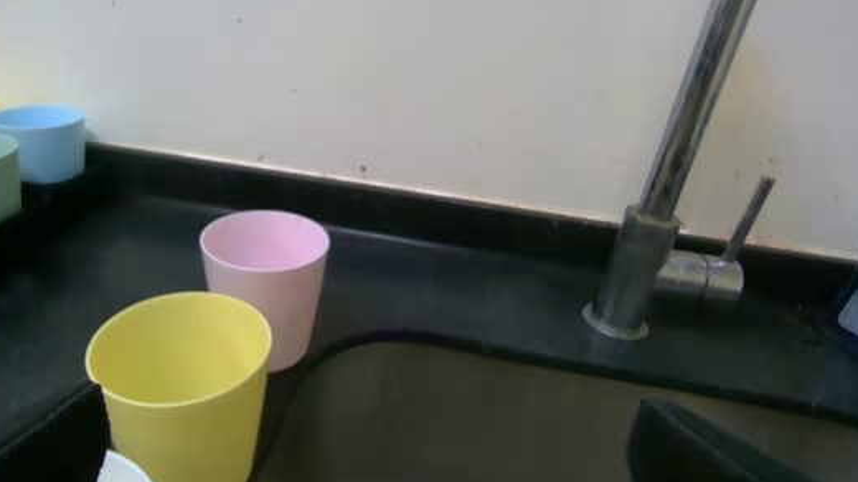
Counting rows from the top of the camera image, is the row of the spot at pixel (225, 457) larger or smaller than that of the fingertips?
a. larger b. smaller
a
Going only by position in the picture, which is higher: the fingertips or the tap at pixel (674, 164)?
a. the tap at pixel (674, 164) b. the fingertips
a
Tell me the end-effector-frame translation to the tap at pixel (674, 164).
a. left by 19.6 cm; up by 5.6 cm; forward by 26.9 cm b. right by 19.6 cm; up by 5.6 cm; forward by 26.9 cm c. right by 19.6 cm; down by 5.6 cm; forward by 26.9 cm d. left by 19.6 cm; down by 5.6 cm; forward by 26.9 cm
c
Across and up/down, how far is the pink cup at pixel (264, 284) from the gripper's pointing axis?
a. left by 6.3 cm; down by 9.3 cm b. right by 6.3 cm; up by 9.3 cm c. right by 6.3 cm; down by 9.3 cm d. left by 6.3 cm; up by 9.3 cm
a
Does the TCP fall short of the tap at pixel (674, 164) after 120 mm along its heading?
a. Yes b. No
a
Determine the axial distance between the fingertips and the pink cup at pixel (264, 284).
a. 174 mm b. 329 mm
a
